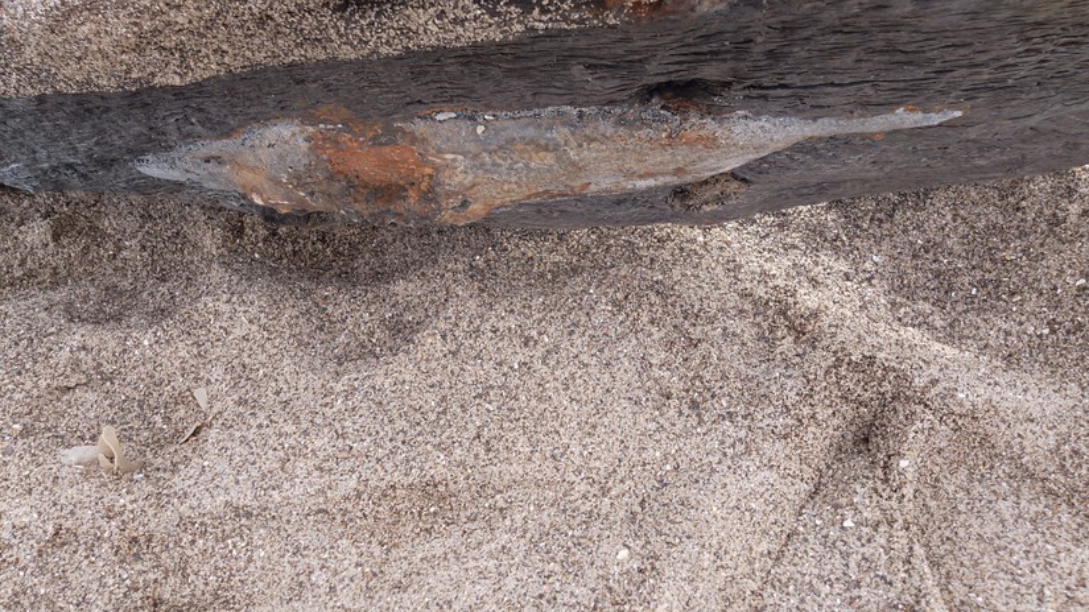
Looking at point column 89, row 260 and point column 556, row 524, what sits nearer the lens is point column 556, row 524.
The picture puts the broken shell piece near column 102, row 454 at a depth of 59.2 cm.
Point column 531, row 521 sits 57.2 cm from the camera.
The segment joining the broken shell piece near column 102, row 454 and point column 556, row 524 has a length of 25.5 cm.
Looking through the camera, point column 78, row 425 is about 61.7 cm away.
